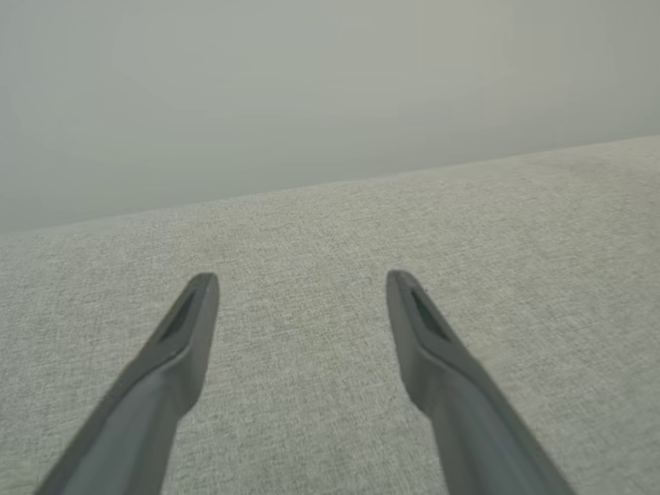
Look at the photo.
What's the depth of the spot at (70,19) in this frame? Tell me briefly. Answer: The camera is separated from the spot at (70,19) by 37.1 cm.
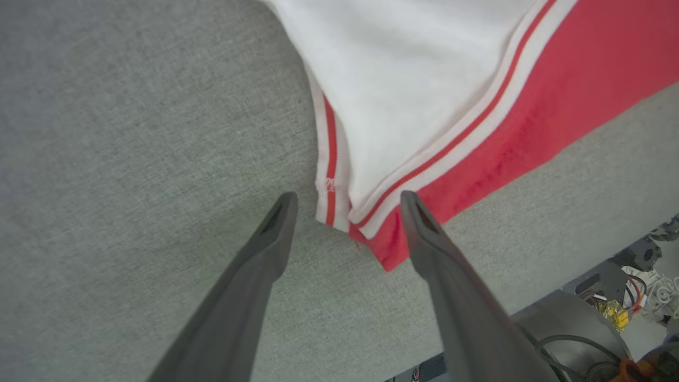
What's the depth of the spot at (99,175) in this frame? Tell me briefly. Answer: The camera is separated from the spot at (99,175) by 10.1 cm.
